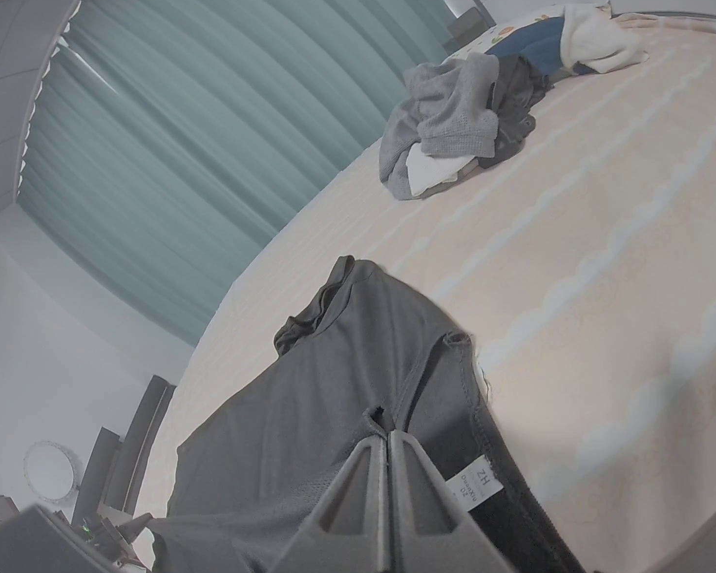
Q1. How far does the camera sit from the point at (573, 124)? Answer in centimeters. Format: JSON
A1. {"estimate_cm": 20.1}

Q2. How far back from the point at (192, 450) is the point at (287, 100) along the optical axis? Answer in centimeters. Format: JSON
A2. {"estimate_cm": 82.2}

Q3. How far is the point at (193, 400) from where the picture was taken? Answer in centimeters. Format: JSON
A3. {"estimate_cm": 59.6}

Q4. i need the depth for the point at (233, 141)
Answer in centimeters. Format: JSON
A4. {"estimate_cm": 130.7}

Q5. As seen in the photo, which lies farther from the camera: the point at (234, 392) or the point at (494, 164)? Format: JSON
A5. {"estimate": "point at (234, 392)"}

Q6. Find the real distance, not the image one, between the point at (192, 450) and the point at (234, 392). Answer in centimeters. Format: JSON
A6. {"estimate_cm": 16.1}

